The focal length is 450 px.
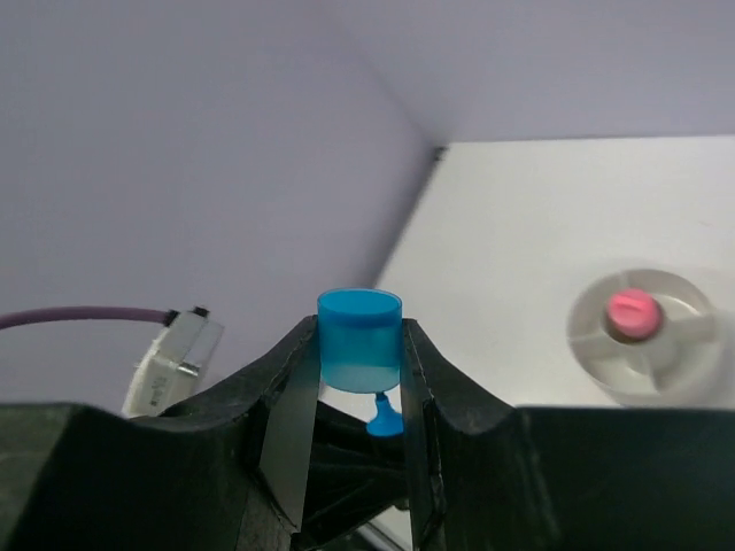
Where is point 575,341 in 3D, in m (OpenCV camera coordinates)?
(0.233, 0.082, 0.528)

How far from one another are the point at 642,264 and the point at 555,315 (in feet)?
0.439

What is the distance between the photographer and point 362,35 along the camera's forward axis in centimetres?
79.1

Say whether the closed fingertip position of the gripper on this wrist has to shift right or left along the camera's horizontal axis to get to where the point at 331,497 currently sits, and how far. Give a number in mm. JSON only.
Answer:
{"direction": "left", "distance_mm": 21}

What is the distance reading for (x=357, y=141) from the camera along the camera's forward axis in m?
0.867

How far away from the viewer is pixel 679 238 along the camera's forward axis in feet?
1.966

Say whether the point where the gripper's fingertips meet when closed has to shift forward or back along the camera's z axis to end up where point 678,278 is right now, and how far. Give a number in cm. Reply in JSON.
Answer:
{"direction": "forward", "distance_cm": 34.1}

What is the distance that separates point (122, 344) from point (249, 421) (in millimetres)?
669

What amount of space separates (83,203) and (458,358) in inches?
22.49

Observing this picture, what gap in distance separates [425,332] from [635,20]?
525 millimetres

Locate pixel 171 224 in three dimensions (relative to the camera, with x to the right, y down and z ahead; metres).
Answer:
(-0.301, -0.070, 0.656)

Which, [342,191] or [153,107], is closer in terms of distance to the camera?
[153,107]

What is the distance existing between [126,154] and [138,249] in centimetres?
13.0

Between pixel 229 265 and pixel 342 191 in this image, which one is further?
pixel 342 191

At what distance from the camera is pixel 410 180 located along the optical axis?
982 mm

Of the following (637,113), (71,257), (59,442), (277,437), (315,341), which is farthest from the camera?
(637,113)

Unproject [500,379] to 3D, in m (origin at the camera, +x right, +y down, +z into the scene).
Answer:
(0.178, 0.156, 0.655)

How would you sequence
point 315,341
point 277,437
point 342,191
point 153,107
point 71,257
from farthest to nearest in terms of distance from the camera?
1. point 342,191
2. point 153,107
3. point 71,257
4. point 315,341
5. point 277,437

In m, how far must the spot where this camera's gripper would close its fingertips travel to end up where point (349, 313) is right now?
0.020

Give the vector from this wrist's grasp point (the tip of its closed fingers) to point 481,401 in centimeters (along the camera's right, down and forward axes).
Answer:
(2.5, 0.4, -6.8)

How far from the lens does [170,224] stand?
2.149ft

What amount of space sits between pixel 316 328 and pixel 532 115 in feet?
2.499

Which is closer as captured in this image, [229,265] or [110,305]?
[110,305]

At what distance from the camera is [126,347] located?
0.640 m

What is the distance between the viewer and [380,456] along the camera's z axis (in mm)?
271

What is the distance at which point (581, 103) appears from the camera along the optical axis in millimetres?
704

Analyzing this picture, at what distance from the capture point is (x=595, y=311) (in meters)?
0.547
